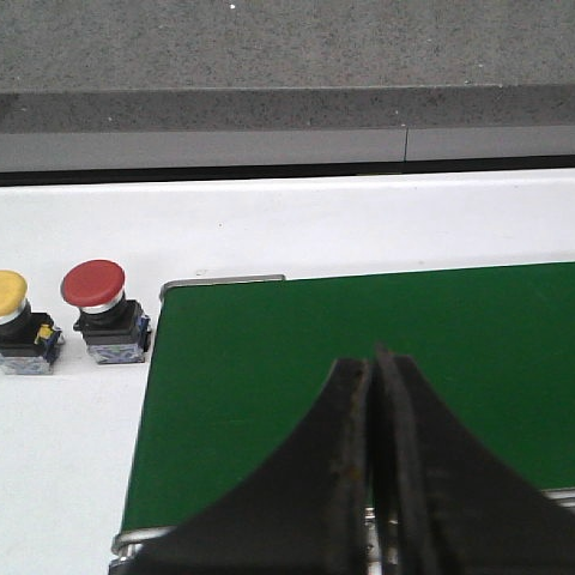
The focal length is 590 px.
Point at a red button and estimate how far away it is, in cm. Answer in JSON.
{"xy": [94, 282], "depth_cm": 37.1}
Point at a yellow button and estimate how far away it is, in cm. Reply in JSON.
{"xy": [5, 286], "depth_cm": 36.6}
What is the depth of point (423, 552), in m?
0.065
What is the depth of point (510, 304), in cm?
37.5
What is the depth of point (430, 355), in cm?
34.9
